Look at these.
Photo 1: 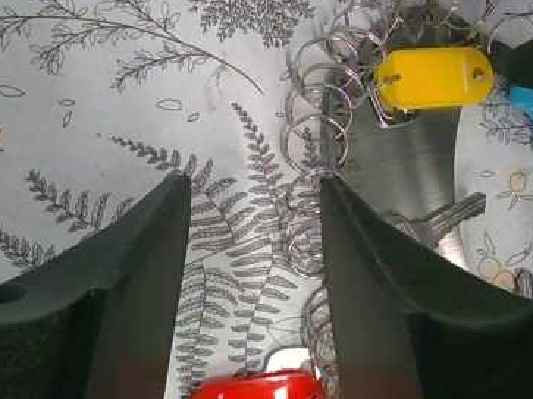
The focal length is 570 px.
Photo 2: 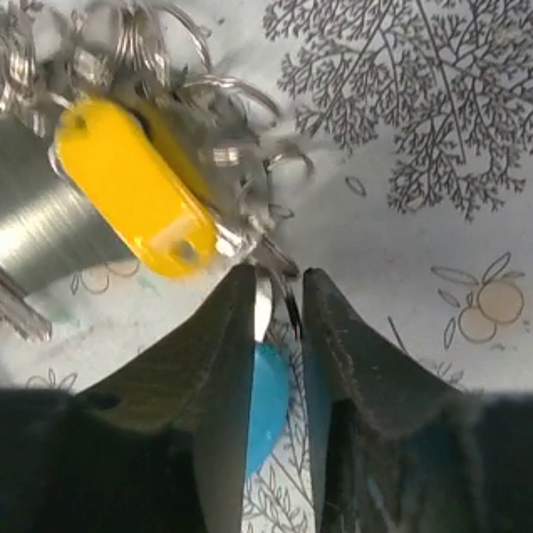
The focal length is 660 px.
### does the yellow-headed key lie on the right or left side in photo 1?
right

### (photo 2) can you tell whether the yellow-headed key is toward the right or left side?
left

